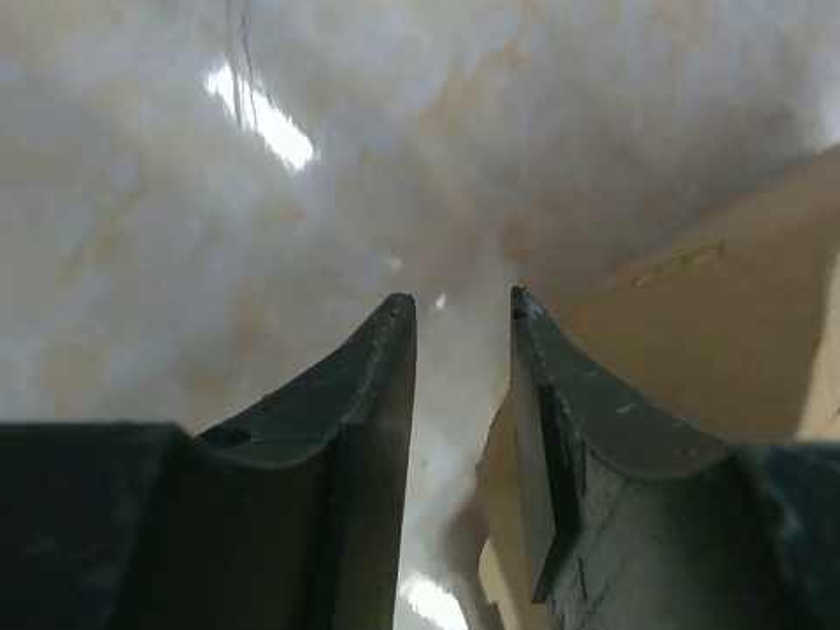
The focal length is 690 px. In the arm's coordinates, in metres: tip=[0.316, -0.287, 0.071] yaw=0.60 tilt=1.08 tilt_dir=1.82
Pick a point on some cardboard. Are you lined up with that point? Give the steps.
Cardboard: pixel (835, 309)
Where the gripper would land, going straight down: (362, 306)
Error right in the image ≈ 0.034 m
Error up in the image ≈ 0.001 m
Image right, in the arm's axes = (cos(yaw), sin(yaw)) = (cos(0.60), sin(0.60)) = (0.825, 0.565)
Image up, in the arm's axes = (-sin(yaw), cos(yaw)) = (-0.565, 0.825)
Move = error right × image right + error up × image up = 0.034 × (0.825, 0.565) + 0.001 × (-0.565, 0.825) = (0.027, 0.020) m
New position = tip + move = (0.316, -0.287) + (0.027, 0.020) = (0.343, -0.267) m
Distance to move = √(0.027² + 0.020²) = 0.034 m
Lined up (within 0.02 m)? 0.034 ≥ 0.02, so no
